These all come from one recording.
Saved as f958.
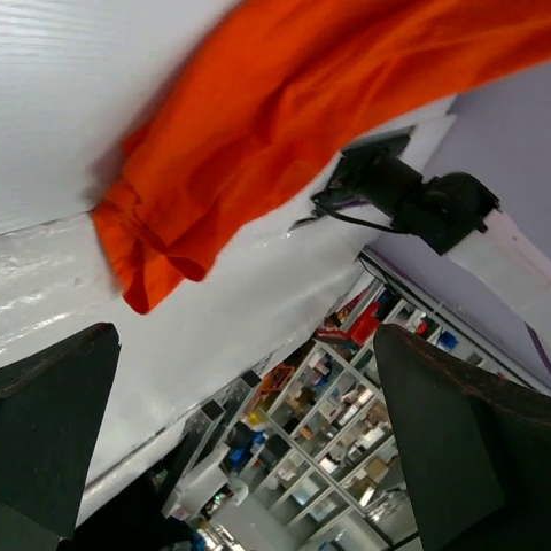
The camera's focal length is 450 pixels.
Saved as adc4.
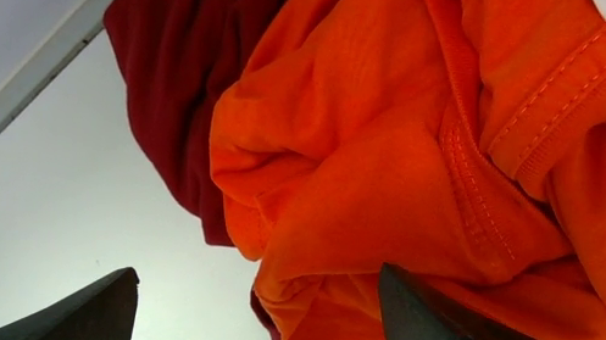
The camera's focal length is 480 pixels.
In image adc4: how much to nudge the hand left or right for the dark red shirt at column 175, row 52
Probably 3.9 cm left.
